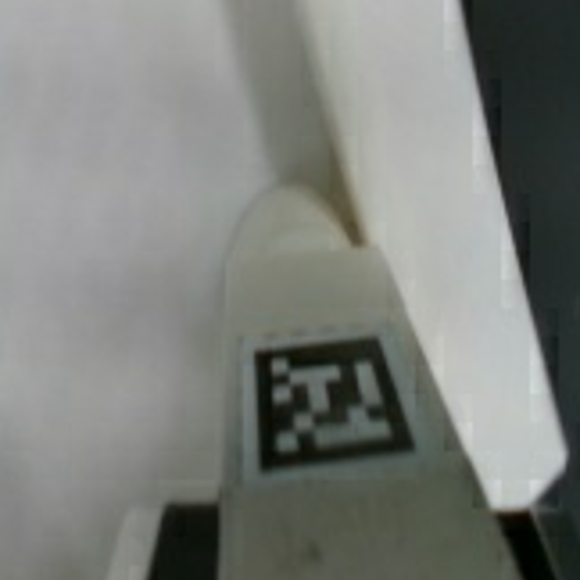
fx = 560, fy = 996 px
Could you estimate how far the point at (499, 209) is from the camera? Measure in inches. 4.5 in from the camera.
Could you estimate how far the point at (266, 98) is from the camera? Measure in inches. 5.3 in from the camera.
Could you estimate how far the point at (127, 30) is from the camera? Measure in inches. 5.1 in from the camera.
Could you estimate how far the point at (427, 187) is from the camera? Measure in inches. 4.5 in from the camera.
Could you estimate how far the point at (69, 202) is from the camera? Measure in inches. 5.3 in from the camera.
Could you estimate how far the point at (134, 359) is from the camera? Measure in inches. 5.7 in from the camera.
